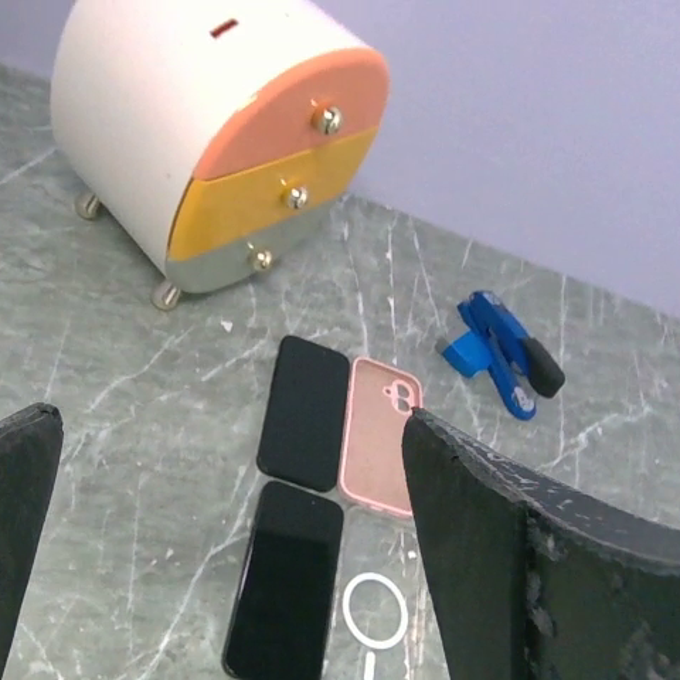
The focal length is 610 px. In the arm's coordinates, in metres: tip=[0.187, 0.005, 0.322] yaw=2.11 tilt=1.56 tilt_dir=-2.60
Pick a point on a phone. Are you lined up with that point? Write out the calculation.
Phone: at (275, 648)
Where the gripper would land, going straight down: (69, 661)
Offset right in the image ≈ 0.136 m
Offset up in the image ≈ 0.019 m
Image right, in the arm's axes = (cos(yaw), sin(yaw)) = (cos(2.11), sin(2.11)) = (-0.513, 0.858)
Image up, in the arm's axes = (-sin(yaw), cos(yaw)) = (-0.858, -0.513)
Move = offset right · image right + offset up · image up = 0.136 · (-0.513, 0.858) + 0.019 · (-0.858, -0.513) = (-0.086, 0.107) m
Target = tip + move = (0.187, 0.005) + (-0.086, 0.107) = (0.101, 0.112) m
Distance to move = √((-0.086)² + 0.107²) = 0.137 m
Lined up (within 0.02 m)? 0.137 ≥ 0.02, so no
